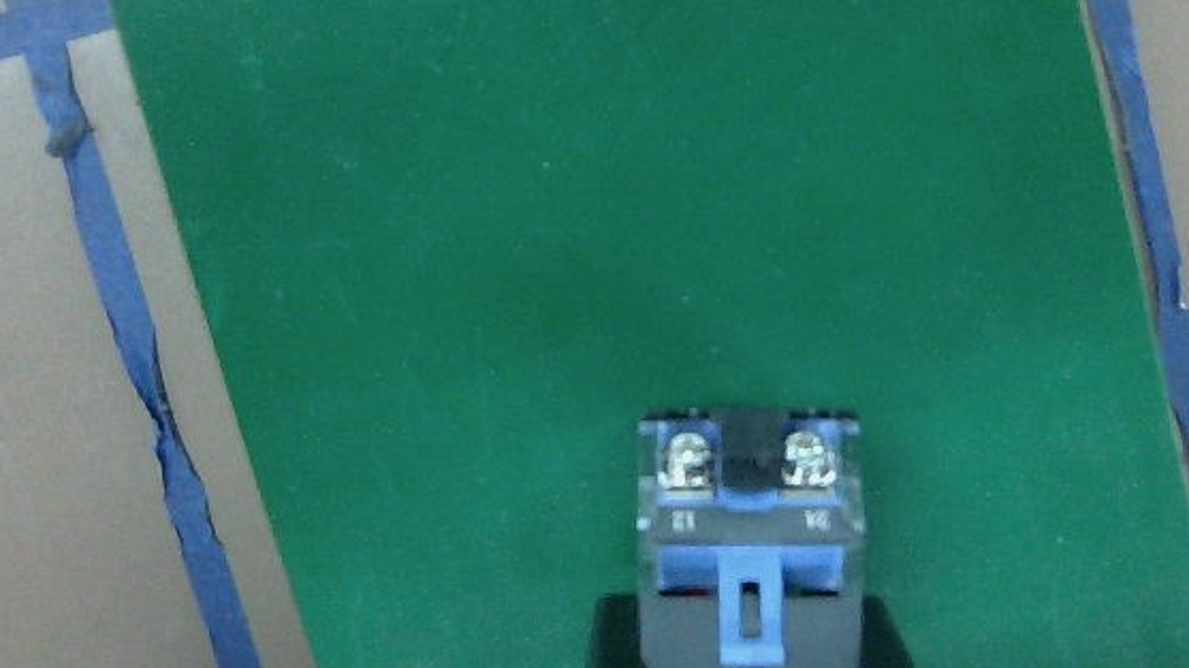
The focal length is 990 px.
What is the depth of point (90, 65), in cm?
22.1
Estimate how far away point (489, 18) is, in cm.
15.4
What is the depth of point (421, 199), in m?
0.156
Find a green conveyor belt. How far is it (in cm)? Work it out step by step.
Pixel: (573, 112)
Edges: (220, 358), (1112, 169)
Apparent span = √((1112 - 220)² + (358 - 169)²) = 912 px
Physical span ≈ 14.5 cm
Distance = focal length · physical span / apparent span = 990 · 14.5 / 912 = 15.7 cm
